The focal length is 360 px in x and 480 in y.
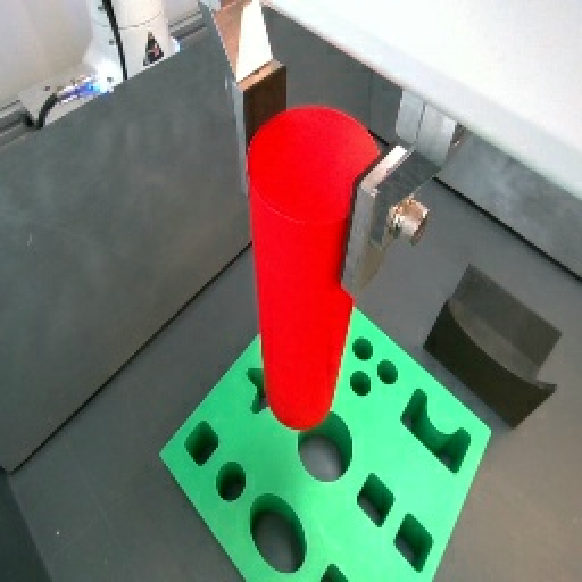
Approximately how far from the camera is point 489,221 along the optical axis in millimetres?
562

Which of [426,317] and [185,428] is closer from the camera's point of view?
[185,428]

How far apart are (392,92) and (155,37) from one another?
408 millimetres

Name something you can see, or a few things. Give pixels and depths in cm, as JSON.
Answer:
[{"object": "red cylinder", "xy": [296, 296], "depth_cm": 15.4}, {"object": "green board", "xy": [228, 444], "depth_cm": 33.7}]

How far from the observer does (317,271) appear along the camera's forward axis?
142 millimetres

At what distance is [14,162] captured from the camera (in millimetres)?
338

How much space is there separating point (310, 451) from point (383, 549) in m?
0.107

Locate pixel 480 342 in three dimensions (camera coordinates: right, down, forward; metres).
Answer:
(0.253, 0.047, 0.454)

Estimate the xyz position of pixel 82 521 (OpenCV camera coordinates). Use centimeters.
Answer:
(-19.8, 16.8, 34.7)

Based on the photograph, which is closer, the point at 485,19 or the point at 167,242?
the point at 485,19

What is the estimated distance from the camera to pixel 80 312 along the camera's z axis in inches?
15.30

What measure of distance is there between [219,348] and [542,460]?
37.6 cm

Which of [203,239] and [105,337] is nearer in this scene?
[105,337]

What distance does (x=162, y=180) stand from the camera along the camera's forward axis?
1.455ft

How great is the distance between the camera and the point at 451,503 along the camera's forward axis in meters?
0.318

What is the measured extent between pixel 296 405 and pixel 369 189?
137mm

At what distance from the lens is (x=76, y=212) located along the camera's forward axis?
383mm

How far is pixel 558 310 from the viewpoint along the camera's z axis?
483 mm
